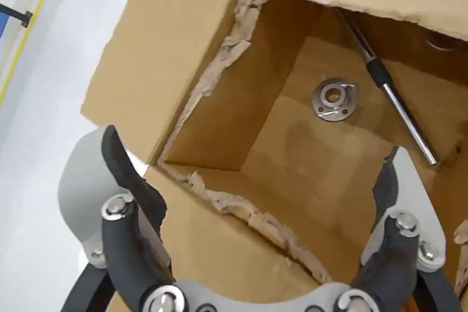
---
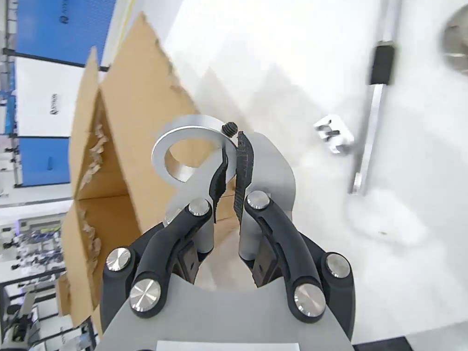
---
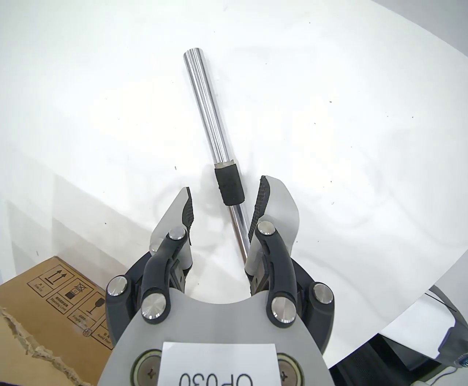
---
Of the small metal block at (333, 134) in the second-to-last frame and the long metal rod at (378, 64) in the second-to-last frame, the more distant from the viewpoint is the small metal block.
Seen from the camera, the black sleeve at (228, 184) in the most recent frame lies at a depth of 140 mm.
